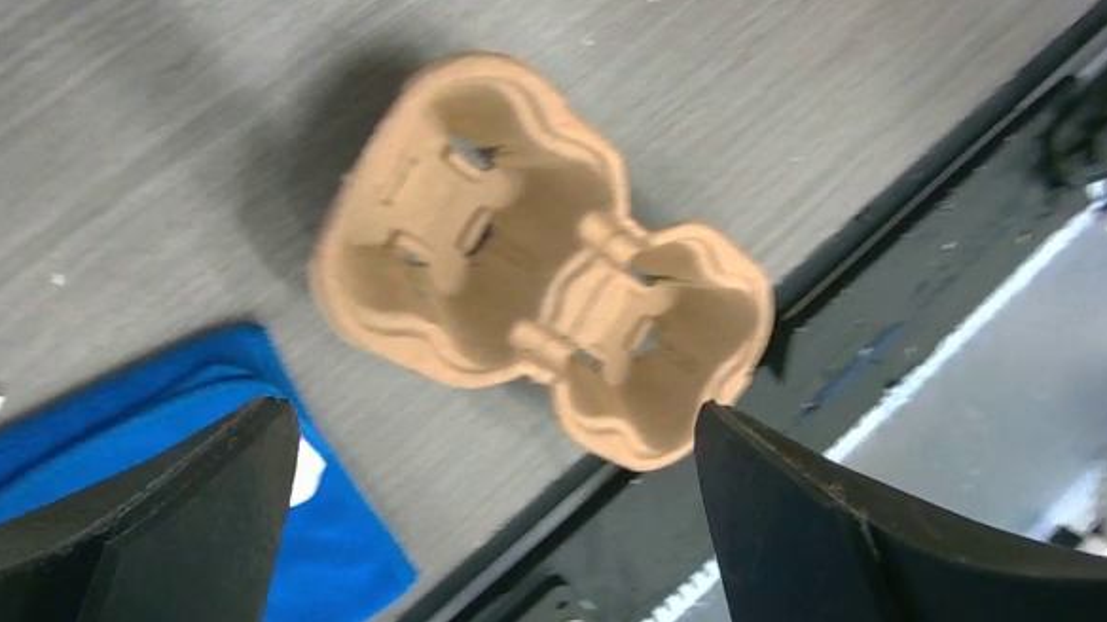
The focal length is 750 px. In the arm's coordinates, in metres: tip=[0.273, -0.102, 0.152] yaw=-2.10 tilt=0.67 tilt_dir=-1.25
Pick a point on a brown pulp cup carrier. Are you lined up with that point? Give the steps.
Brown pulp cup carrier: pixel (482, 258)
Going straight down, the gripper lands at: (345, 271)
Error right in the image: about 0.065 m
Error up in the image: about -0.015 m
Image right, in the arm's axes = (cos(yaw), sin(yaw)) = (cos(-2.10), sin(-2.10)) = (-0.505, -0.863)
Image up, in the arm's axes = (-sin(yaw), cos(yaw)) = (0.863, -0.505)
Move = error right * image right + error up * image up = 0.065 * (-0.505, -0.863) + (-0.015) * (0.863, -0.505) = (-0.046, -0.049) m
New position = tip + move = (0.273, -0.102) + (-0.046, -0.049) = (0.227, -0.151) m
Length of the move = sqrt((-0.046)^2 + (-0.049)^2) = 0.067 m
Lined up (within 0.02 m)? 0.067 >= 0.02, so no
